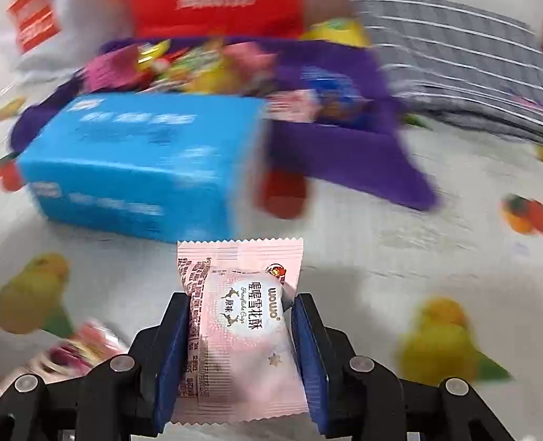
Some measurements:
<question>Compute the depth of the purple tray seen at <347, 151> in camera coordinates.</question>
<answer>~21.9 cm</answer>
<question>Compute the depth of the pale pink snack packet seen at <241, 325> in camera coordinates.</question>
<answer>~9.8 cm</answer>
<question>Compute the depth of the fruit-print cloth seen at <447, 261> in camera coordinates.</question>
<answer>~18.9 cm</answer>
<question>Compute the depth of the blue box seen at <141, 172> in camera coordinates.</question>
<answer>~15.5 cm</answer>
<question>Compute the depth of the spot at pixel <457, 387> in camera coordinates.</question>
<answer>~6.6 cm</answer>
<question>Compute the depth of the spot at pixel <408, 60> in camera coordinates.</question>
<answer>~30.9 cm</answer>
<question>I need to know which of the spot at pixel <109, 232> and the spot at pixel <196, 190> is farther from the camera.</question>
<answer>the spot at pixel <109, 232></answer>
